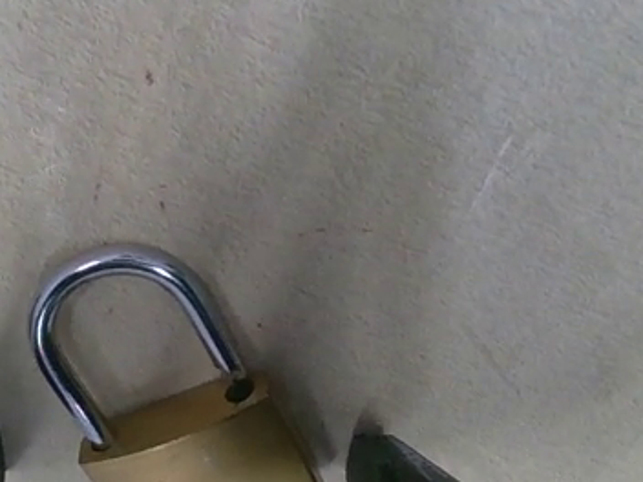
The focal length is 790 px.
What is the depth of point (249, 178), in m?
0.118
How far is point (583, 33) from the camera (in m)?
0.106
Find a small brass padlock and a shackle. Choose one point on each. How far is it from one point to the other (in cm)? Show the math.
Small brass padlock: pixel (196, 466), depth ≈ 13.8 cm
Shackle: pixel (121, 260), depth ≈ 12.5 cm
Gap across the image ≈ 3.7 cm
Depth gap = 13.8 - 12.5 = 1.3 cm
Straight-line distance = sqrt(gap across the image^2 + depth gap^2) = sqrt(3.7^2 + 1.3^2) = 3.9 cm
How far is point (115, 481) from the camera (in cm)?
14.1
